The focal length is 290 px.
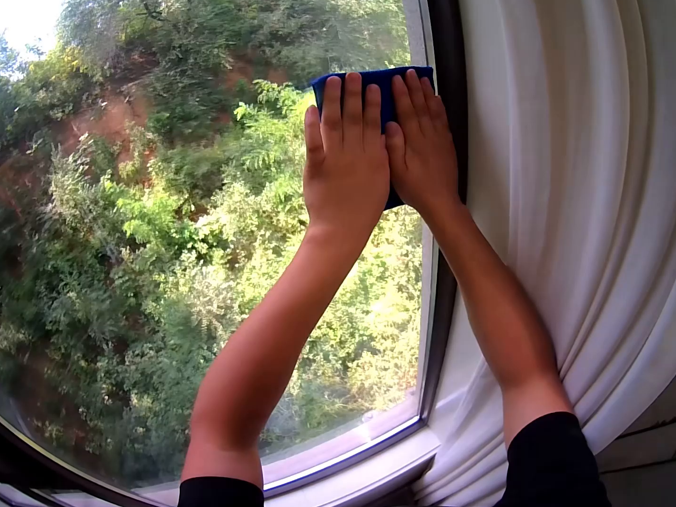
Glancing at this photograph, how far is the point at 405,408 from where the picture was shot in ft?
3.206

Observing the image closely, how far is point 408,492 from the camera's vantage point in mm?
1104

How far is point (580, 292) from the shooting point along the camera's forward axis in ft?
0.709

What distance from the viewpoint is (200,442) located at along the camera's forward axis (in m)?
0.232

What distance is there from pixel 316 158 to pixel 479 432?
0.642 m

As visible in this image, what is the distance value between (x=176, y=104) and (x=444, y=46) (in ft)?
32.182

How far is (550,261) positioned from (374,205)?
206 mm

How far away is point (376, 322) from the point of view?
4.985 metres

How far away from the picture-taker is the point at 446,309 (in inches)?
20.48

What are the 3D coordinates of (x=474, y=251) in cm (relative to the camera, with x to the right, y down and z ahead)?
(15.8, -0.3, 31.3)

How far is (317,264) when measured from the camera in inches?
10.89

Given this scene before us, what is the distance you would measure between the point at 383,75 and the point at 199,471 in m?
0.453

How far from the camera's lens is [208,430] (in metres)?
0.237

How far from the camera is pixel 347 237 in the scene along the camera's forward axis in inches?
11.33

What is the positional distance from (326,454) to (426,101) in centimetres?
108.9

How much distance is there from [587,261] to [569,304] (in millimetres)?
68

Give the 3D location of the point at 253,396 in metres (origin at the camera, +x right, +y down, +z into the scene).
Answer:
(-0.082, 0.137, 0.248)

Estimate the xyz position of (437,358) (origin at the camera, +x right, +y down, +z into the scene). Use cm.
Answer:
(23.3, 24.6, 62.2)
